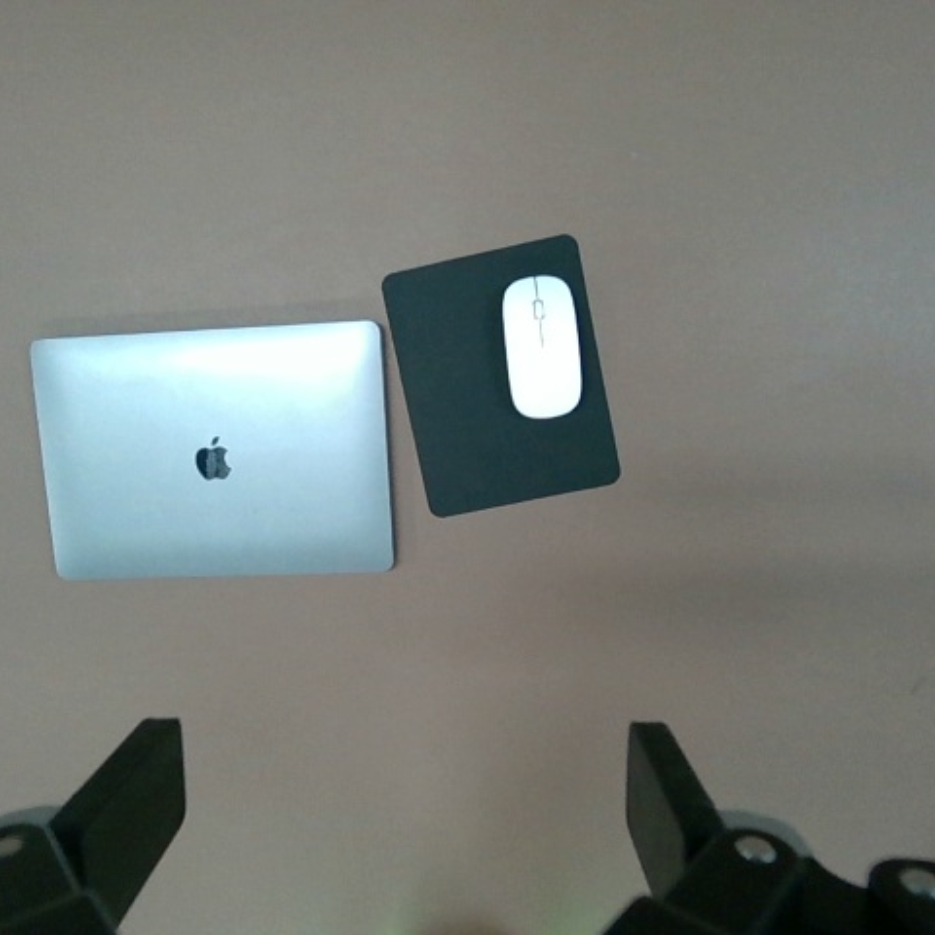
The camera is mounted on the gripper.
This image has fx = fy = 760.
**In a mirrored copy of this image, which would be further right, the white mouse or the laptop?**
the laptop

**In a pixel editor, which arrow, right or left, would you hold to drag a marker placed on the laptop over to the white mouse?**
right

